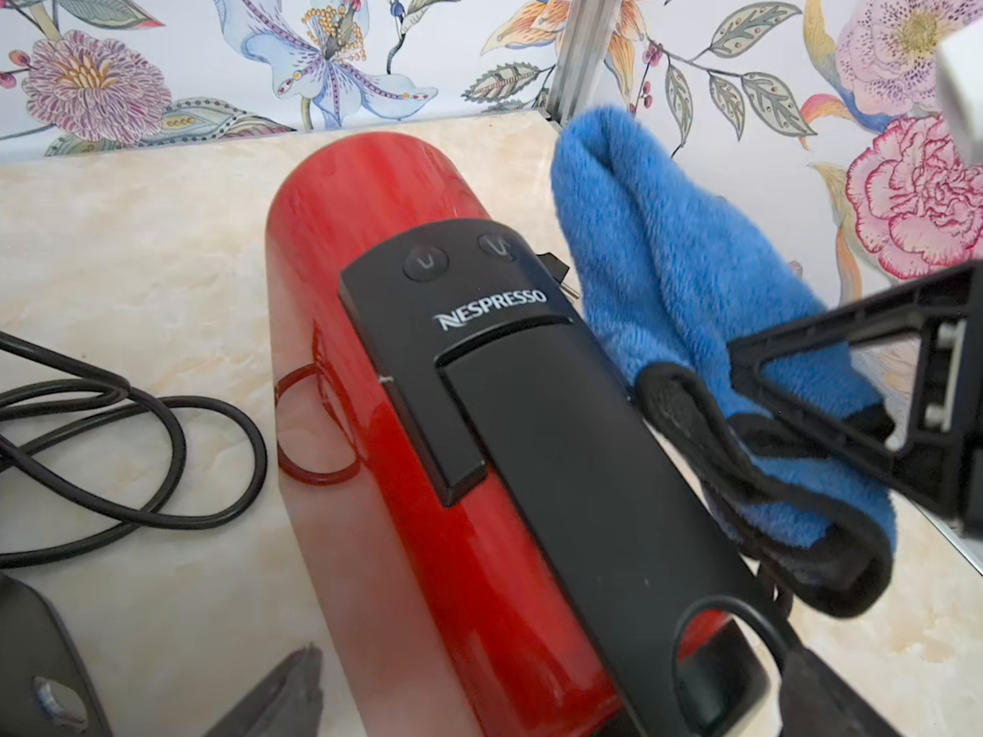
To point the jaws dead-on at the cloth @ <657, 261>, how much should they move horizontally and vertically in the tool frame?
3.6 cm right / 3.9 cm up
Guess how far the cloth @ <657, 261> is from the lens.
roughly 18.5 cm
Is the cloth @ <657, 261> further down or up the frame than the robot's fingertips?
up
